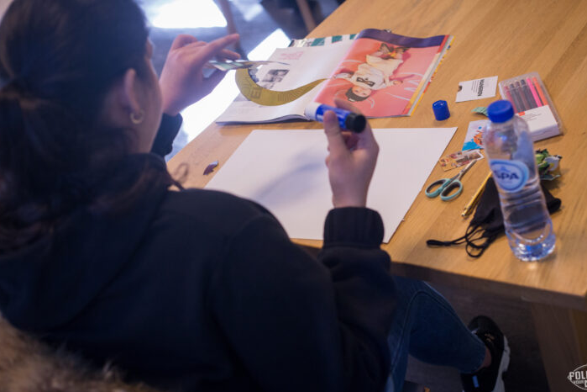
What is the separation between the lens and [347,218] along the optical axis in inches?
32.8

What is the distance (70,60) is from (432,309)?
0.76m

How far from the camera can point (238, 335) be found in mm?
680

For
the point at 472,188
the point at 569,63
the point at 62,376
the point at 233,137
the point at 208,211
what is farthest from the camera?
the point at 233,137

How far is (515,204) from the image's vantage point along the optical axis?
81cm

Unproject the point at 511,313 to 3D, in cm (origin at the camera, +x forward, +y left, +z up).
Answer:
(156, -57, -31)

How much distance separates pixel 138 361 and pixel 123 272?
106 millimetres

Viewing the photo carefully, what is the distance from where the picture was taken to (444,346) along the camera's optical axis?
1161 millimetres

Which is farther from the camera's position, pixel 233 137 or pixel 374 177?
pixel 233 137

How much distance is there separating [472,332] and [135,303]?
34.6 inches

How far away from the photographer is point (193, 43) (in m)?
1.28

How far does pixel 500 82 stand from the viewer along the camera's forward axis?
1.13 m

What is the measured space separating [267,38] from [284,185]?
2.39 m

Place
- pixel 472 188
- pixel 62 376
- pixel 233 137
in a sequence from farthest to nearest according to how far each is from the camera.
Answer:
pixel 233 137 → pixel 472 188 → pixel 62 376

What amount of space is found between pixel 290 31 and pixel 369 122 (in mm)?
2261

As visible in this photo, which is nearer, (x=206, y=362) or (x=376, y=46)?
(x=206, y=362)

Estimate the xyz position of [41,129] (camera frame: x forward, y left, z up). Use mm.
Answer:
(683, 286, 76)

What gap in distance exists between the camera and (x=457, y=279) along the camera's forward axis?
0.82m

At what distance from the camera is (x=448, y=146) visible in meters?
1.04

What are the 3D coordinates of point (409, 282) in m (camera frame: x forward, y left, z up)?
(1.07, -0.21, -0.15)

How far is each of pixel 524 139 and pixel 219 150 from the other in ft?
2.24

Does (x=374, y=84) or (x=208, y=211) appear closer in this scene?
(x=208, y=211)

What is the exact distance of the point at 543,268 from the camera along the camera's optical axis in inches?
30.2
